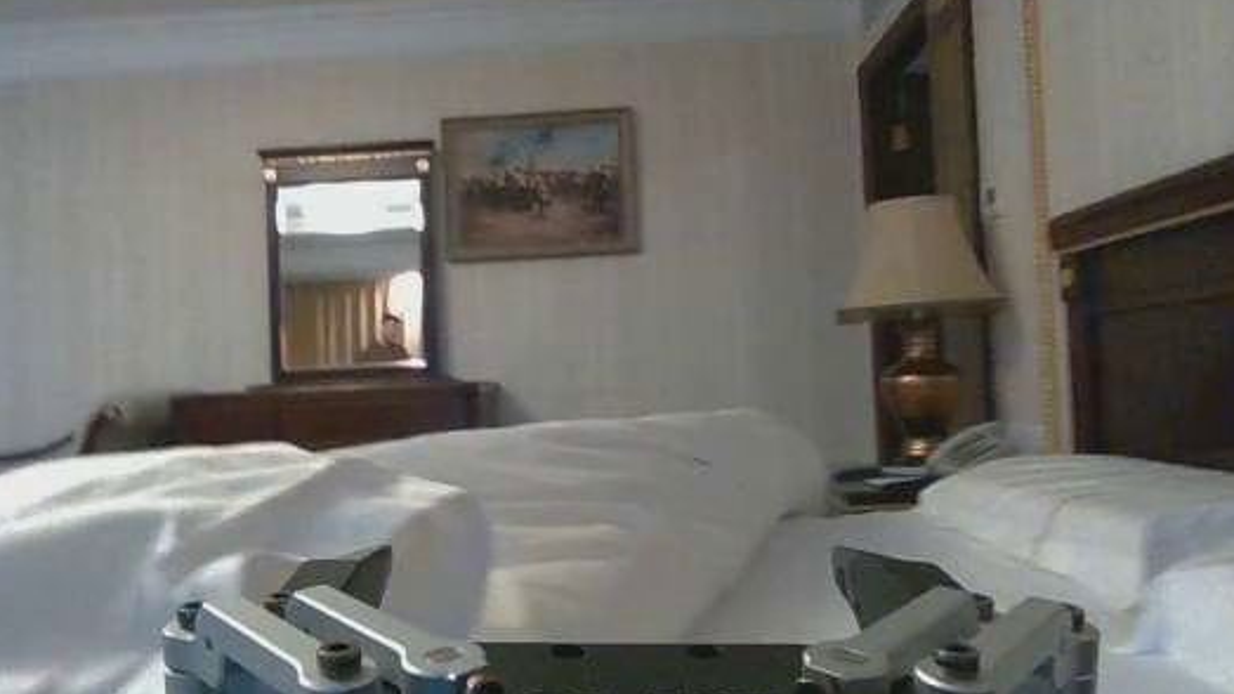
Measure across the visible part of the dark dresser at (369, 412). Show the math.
True size ~ 116.5 cm
Endpoints: (175, 425), (493, 405)
Size in pixels = sqrt((493 - 175)**2 + (425 - 405)**2) = 319 px
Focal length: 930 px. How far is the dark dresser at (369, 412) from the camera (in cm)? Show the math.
Depth = focal length * true size / size in pixels = 930 * 116.5 / 319 = 339.6 cm
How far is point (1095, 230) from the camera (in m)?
1.846
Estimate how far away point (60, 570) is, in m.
0.312
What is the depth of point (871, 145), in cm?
364.1
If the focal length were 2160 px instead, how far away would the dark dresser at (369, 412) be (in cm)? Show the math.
Depth = focal length * true size / size in pixels = 2160 * 116.5 / 319 = 788.8 cm
